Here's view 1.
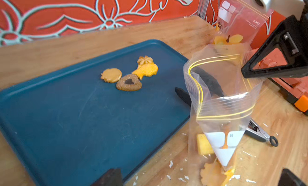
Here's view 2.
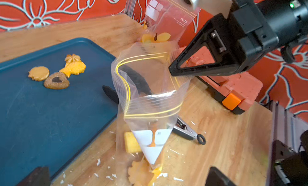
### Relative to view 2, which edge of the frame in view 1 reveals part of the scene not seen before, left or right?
left

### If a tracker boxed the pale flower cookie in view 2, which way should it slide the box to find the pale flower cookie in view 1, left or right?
right

